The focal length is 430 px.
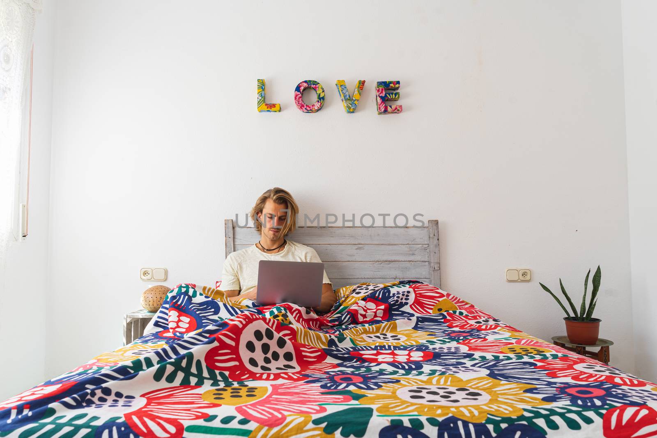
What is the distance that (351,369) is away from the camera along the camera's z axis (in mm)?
1278

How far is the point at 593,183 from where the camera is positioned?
8.77 feet

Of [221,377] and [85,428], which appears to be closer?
[85,428]

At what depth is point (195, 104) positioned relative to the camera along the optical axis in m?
2.71

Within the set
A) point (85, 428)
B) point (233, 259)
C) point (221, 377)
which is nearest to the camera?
point (85, 428)

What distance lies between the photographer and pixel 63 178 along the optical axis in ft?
8.87

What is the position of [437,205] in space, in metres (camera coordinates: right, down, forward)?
(0.67, -0.08, 2.67)

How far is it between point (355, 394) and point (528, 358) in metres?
0.67

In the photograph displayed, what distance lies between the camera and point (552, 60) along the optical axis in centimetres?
271

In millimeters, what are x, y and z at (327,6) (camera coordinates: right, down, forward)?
(-6, -1332, 2721)

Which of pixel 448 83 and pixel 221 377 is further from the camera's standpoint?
pixel 448 83

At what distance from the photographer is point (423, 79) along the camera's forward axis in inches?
107

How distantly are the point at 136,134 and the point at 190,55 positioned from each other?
601mm

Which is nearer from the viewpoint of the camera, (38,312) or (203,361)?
(203,361)

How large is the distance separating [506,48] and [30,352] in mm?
3393

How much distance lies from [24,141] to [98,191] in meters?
0.46

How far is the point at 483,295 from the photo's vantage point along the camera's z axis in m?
2.64

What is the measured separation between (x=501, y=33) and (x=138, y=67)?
7.50ft

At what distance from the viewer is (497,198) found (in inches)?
105

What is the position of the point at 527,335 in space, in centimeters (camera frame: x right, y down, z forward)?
(79, 47, 173)

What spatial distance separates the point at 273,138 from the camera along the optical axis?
2.69 meters

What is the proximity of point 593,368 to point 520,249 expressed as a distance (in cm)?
148

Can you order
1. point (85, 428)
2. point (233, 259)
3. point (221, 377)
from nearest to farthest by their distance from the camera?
1. point (85, 428)
2. point (221, 377)
3. point (233, 259)
